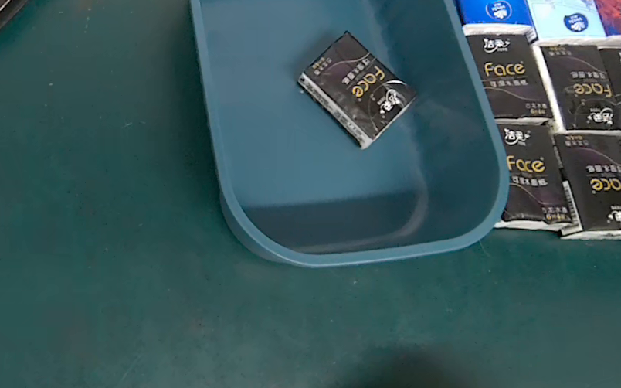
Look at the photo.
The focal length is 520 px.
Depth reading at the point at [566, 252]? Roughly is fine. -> 40 cm
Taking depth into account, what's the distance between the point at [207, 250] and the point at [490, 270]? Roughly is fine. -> 18 cm
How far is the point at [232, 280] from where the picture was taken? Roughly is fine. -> 32 cm
